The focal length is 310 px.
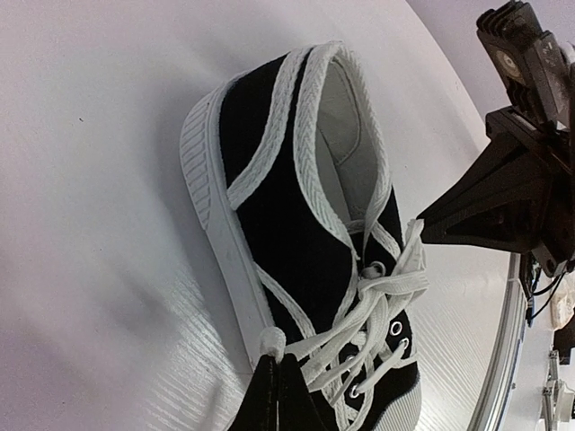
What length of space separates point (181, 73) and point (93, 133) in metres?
0.065

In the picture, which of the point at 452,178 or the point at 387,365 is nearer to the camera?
the point at 387,365

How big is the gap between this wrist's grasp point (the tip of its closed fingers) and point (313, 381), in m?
0.027

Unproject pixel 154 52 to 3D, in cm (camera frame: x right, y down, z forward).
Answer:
(-7.4, -9.5, 15.8)

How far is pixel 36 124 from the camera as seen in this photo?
114 millimetres

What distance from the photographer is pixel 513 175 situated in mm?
129

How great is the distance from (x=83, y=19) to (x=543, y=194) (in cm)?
28.0

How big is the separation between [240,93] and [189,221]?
69mm

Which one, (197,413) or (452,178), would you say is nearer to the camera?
(197,413)

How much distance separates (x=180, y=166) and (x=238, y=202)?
57 millimetres

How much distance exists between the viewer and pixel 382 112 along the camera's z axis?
273 mm

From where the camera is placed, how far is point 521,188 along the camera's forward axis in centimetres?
12.3

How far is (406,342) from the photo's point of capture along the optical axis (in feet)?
0.496

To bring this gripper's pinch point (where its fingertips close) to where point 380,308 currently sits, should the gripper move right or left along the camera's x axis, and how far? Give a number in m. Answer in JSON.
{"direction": "right", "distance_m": 0.044}

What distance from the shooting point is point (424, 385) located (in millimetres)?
229

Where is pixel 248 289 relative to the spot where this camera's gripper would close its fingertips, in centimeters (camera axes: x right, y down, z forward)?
(-1.3, -1.9, 3.3)

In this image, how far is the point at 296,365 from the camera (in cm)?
8.2

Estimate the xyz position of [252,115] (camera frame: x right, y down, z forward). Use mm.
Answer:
(-10, -36, 112)

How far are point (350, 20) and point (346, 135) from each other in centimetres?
23.8

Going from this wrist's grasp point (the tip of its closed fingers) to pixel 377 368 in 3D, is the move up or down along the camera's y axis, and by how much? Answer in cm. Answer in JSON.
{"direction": "down", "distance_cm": 2.9}

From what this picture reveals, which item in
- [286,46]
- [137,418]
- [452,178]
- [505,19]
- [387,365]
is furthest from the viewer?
[452,178]

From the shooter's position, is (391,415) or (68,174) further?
(391,415)

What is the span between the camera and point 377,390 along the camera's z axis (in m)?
0.143

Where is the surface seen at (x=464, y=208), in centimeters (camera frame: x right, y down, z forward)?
(10.0, -0.1, 14.5)

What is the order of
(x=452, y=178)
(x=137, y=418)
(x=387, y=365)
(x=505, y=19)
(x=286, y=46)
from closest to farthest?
1. (x=505, y=19)
2. (x=137, y=418)
3. (x=387, y=365)
4. (x=286, y=46)
5. (x=452, y=178)

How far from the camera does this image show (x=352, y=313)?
0.392ft

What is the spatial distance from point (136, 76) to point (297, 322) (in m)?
0.152
